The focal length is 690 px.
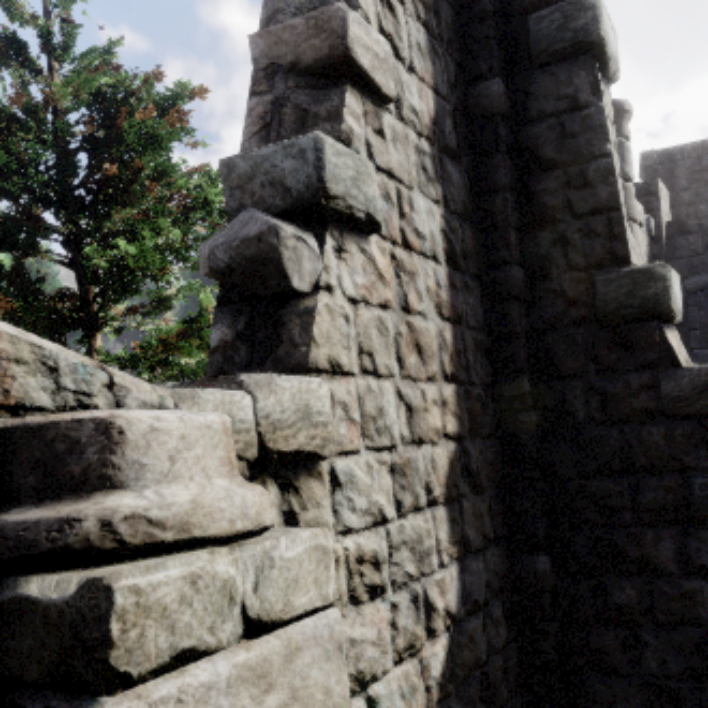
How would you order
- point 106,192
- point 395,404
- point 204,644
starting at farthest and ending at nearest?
point 106,192 > point 395,404 > point 204,644

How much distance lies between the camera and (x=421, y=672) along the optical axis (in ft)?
14.6

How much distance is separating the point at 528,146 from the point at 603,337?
6.32 feet

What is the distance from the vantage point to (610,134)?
6506 millimetres

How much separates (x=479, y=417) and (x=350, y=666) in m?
2.67

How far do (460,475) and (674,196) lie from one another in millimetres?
17060

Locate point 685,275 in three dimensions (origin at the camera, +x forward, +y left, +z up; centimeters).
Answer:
(1416, -703, 172)

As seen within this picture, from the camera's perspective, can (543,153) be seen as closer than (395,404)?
No

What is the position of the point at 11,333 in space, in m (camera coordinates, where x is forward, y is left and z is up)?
(2.34, 1.01, 0.04)

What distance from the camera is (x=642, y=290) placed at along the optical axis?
588cm

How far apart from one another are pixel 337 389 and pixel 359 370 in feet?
0.94

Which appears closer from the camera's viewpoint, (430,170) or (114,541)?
(114,541)

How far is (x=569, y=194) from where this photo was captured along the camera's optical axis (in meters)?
6.39

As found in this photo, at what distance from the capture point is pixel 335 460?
405 cm

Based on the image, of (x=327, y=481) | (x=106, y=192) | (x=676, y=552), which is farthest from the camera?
(x=106, y=192)

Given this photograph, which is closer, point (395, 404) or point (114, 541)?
point (114, 541)

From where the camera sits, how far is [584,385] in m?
6.16

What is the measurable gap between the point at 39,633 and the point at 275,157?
3.19 m

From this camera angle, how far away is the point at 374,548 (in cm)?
422

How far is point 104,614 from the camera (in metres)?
1.79

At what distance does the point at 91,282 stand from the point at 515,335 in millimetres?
7321

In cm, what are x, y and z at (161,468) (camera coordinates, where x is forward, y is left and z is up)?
(223, 58, -36)

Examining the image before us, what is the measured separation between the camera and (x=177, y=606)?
77.7 inches
